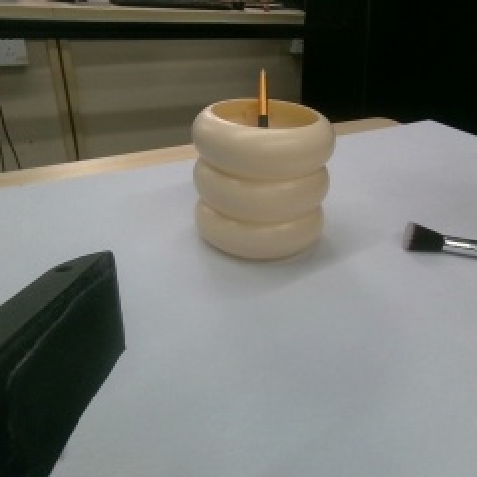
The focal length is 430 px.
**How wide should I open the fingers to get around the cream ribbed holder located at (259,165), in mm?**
approximately 97 mm

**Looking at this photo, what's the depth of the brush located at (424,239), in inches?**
approximately 13.6 in

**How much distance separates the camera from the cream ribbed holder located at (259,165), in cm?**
approximately 27.7 cm

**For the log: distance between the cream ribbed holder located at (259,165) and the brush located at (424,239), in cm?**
approximately 15.3 cm

